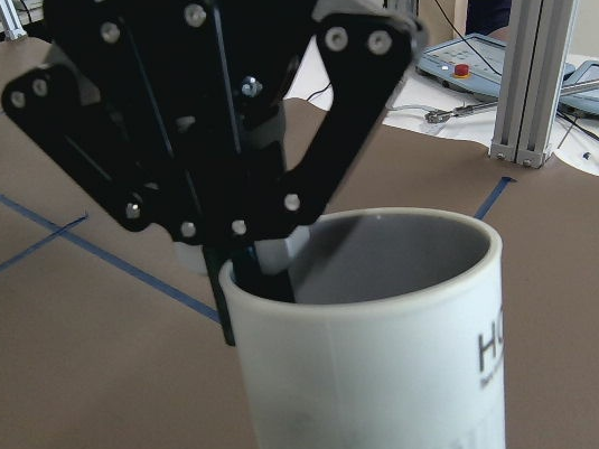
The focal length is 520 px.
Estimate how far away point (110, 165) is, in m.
0.164
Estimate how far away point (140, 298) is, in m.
0.492
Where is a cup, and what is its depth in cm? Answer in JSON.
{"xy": [372, 375], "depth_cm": 14.4}
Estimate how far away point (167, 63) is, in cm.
14.4
